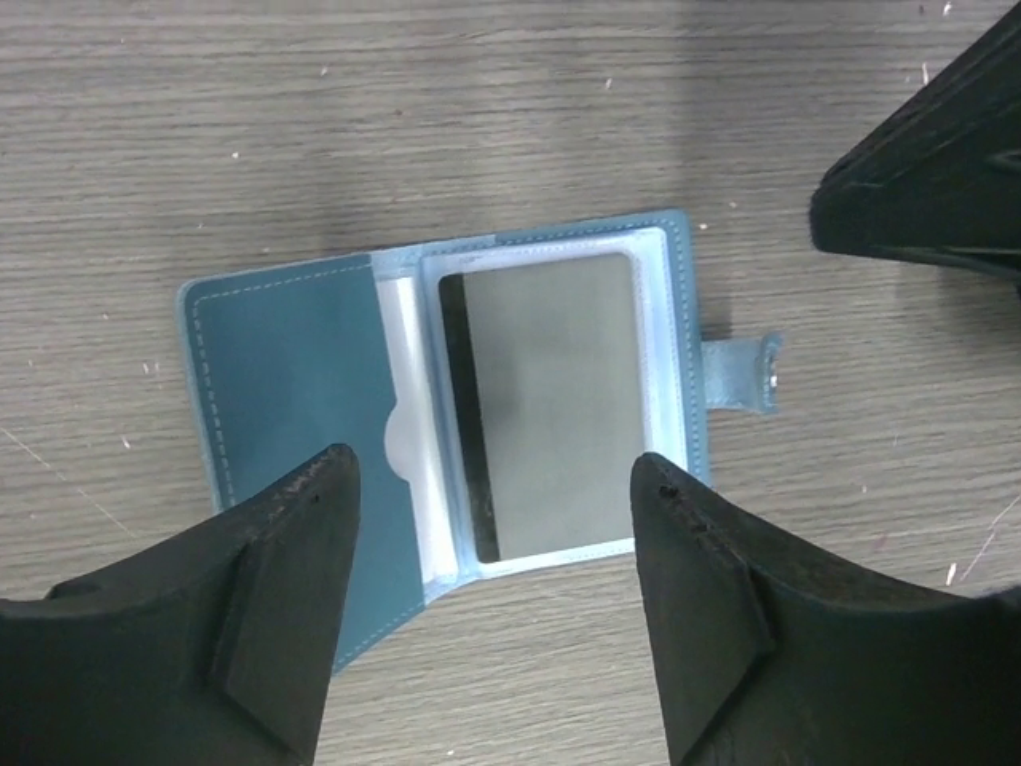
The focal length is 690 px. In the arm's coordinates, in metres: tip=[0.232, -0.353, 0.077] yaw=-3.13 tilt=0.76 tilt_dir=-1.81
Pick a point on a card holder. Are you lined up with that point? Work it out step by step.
Card holder: pixel (492, 358)
Spot straight below the gripper: (457, 428)
Gap right in the image ≈ 0.009 m
Gap up in the image ≈ 0.020 m
Image right, in the arm's axes = (cos(yaw), sin(yaw)) = (cos(-3.13), sin(-3.13)) = (-1.000, -0.012)
Image up, in the arm's axes = (-sin(yaw), cos(yaw)) = (0.012, -1.000)
Move = gap right * image right + gap up * image up = 0.009 * (-1.000, -0.012) + 0.020 * (0.012, -1.000) = (-0.009, -0.020) m
Goal = tip + move = (0.232, -0.353) + (-0.009, -0.020) = (0.223, -0.373) m
Length of the move = sqrt((-0.009)^2 + (-0.020)^2) = 0.022 m
Lined up (within 0.02 m)? 0.022 >= 0.02, so no
